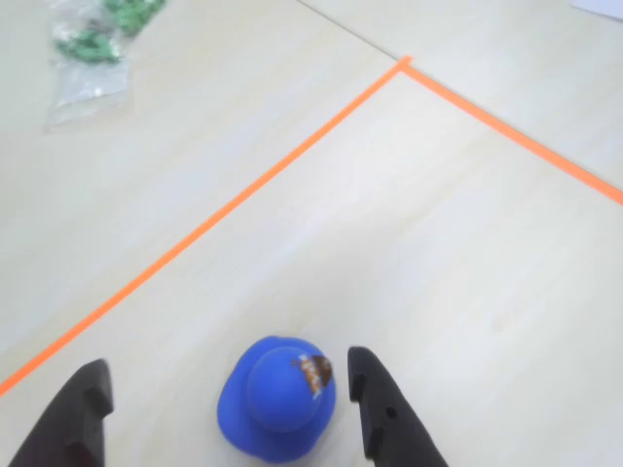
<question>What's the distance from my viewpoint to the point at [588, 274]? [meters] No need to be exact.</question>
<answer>0.18</answer>
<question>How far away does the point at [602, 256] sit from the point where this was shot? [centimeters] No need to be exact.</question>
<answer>19</answer>
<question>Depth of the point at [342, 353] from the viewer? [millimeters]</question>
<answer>188</answer>
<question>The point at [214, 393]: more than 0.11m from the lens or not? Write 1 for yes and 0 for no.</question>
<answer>1</answer>
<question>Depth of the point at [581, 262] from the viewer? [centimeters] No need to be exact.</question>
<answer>19</answer>
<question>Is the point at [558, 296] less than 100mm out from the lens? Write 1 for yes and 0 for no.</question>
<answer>0</answer>
